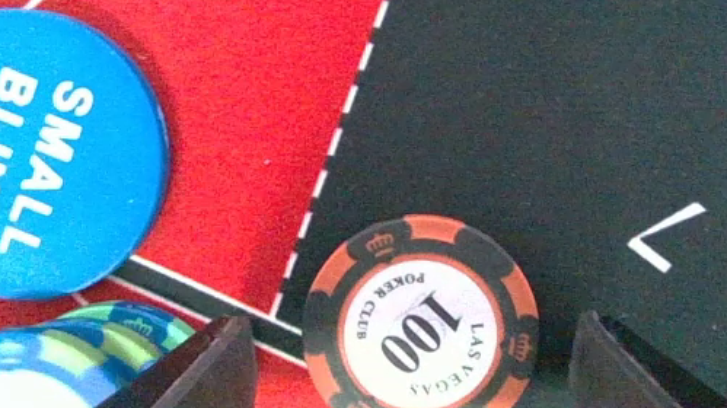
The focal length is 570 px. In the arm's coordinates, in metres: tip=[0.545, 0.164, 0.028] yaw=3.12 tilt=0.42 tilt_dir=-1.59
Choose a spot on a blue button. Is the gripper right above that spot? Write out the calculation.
Blue button: pixel (54, 158)
Spot straight below the gripper: (413, 349)
Error right in the image ≈ -0.059 m
Error up in the image ≈ 0.032 m
Image right, in the arm's axes = (cos(yaw), sin(yaw)) = (cos(3.12), sin(3.12)) = (-1.000, 0.022)
Image up, in the arm's axes = (-sin(yaw), cos(yaw)) = (-0.022, -1.000)
Move = error right × image right + error up × image up = -0.059 × (-1.000, 0.022) + 0.032 × (-0.022, -1.000) = (0.058, -0.033) m
Goal = tip + move = (0.545, 0.164) + (0.058, -0.033) = (0.603, 0.131) m
Distance to move = √(0.058² + (-0.033)²) = 0.067 m
Lined up (within 0.02 m)? 0.067 ≥ 0.02, so no
